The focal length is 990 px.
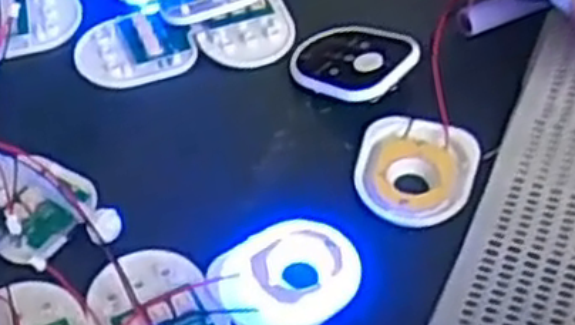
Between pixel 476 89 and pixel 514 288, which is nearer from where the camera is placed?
pixel 514 288

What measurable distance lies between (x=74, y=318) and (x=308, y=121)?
5.65 inches

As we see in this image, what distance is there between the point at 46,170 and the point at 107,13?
109 mm

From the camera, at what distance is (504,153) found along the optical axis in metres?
0.439

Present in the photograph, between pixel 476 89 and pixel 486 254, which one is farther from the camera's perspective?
pixel 476 89

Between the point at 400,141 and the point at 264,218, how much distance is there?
7.1 centimetres

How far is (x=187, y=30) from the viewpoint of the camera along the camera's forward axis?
48.9cm

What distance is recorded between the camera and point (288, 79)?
1.557ft

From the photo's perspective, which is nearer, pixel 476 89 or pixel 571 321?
pixel 571 321

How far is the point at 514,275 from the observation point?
0.399 meters

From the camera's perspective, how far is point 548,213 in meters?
0.418

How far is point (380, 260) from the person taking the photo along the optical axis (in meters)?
0.400

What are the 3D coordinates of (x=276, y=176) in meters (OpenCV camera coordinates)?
(-0.005, 0.006, 0.437)

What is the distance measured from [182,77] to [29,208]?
0.354 ft

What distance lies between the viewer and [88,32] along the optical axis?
0.492 meters

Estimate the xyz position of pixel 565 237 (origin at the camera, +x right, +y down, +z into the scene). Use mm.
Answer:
(112, 30, 409)

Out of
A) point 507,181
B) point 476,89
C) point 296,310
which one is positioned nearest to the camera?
point 296,310

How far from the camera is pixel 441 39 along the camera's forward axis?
0.489m

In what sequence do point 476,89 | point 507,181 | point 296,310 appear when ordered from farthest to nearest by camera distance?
point 476,89 → point 507,181 → point 296,310

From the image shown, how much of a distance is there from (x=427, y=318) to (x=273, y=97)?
0.139 metres

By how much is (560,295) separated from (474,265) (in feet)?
0.111

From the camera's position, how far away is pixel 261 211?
42.0 centimetres

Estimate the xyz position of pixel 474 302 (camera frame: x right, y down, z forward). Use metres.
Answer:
(0.072, 0.054, 0.392)
